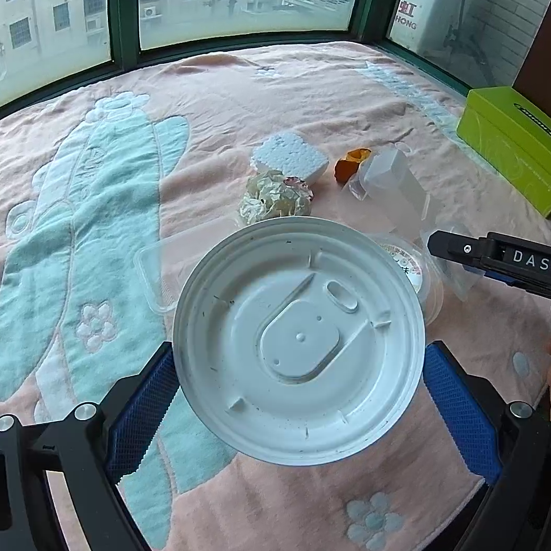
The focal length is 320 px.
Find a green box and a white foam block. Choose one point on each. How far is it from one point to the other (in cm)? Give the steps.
Green box: at (538, 157), depth ≈ 34.1 cm
White foam block: at (285, 152), depth ≈ 30.6 cm
Difference across the image ≈ 34.5 cm
Depth difference = 34.1 - 30.6 = 3.5 cm
Straight-line distance = sqrt(difference across the image^2 + depth difference^2) = sqrt(34.5^2 + 3.5^2) = 34.7 cm
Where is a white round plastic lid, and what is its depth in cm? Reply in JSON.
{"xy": [299, 337], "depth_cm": 11.9}
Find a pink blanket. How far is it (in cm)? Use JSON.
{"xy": [223, 514], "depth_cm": 14.3}
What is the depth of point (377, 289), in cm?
12.2
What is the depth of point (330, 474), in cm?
16.8
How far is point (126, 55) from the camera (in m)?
0.437
